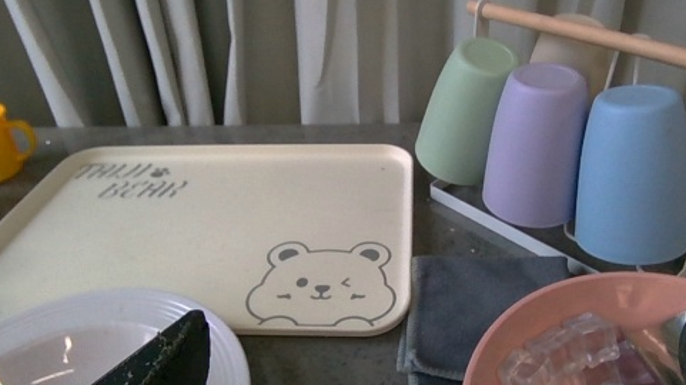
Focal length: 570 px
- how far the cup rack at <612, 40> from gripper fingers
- 15.8 inches
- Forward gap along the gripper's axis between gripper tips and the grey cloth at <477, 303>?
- 9.7 inches
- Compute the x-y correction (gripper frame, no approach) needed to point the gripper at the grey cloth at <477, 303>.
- 1.9 inches right; 7.9 inches down
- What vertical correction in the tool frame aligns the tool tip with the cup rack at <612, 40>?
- 1.6 inches down
